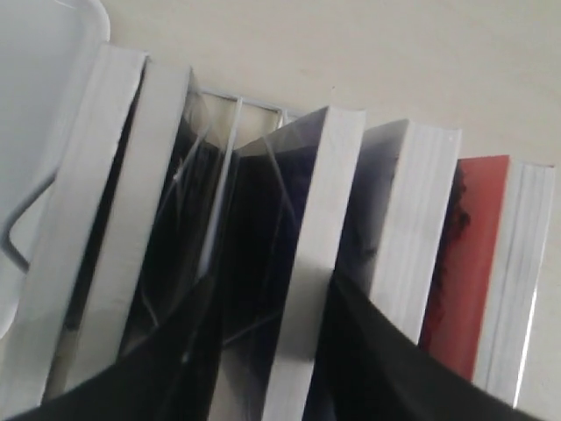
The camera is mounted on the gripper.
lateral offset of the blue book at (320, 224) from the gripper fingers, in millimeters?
Right by 12 mm.

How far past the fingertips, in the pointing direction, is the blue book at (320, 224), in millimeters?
~9 mm.

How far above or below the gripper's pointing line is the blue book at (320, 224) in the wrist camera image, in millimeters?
Up by 21 mm.

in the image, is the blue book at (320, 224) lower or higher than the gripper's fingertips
Higher.

